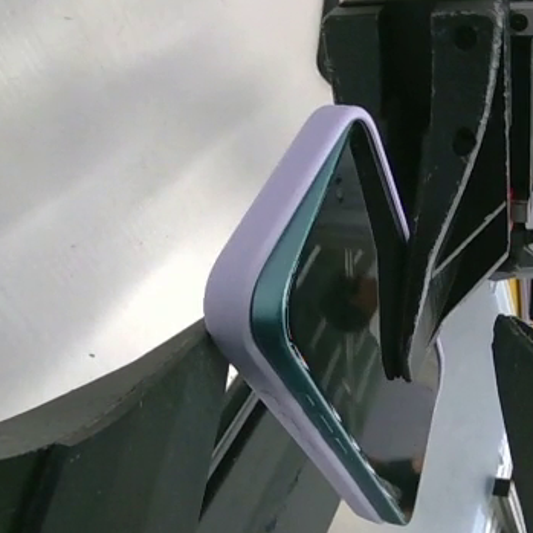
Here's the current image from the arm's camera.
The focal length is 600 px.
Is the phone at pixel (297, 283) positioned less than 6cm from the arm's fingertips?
Yes

